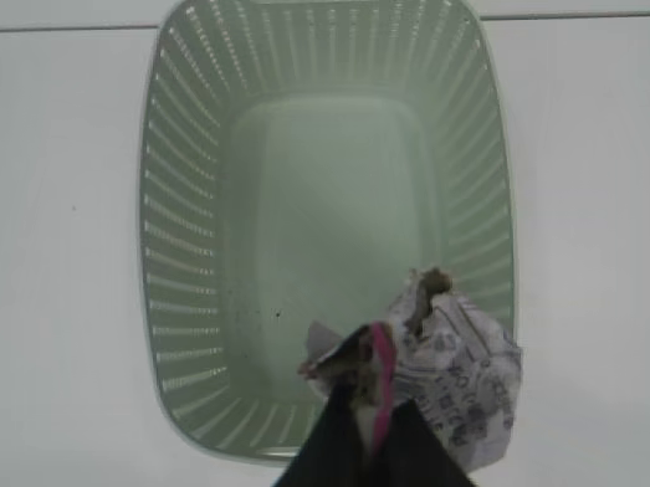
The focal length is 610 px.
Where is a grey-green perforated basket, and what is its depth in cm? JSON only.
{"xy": [323, 137], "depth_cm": 35.5}
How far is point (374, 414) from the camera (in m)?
0.103
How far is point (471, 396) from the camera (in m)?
0.120
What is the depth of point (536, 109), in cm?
36.7
